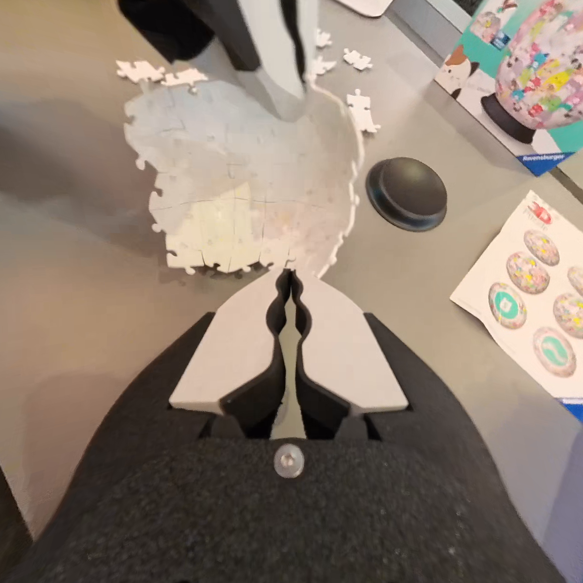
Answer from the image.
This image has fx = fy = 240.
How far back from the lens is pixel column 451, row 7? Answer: Around 41.9 centimeters.
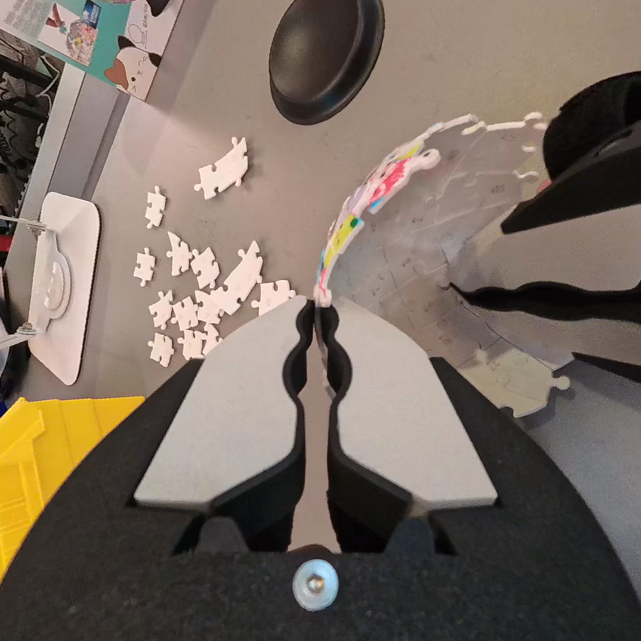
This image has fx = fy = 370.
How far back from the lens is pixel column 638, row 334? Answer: Around 11.1 centimeters.
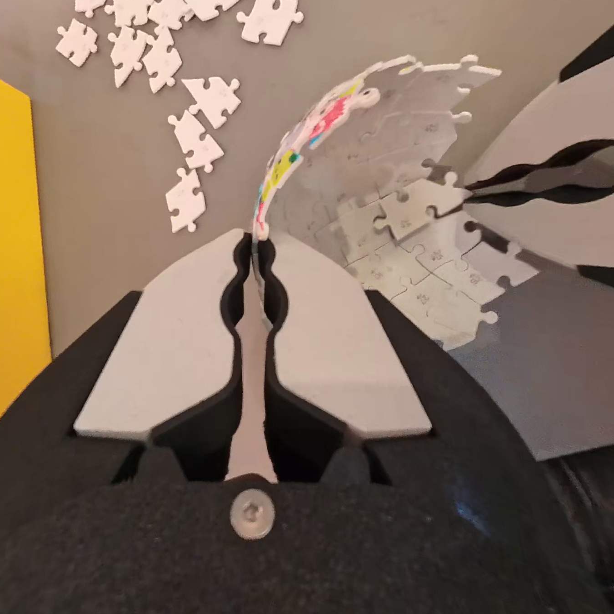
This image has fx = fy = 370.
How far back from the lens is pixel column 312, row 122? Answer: Around 10.1 centimeters.
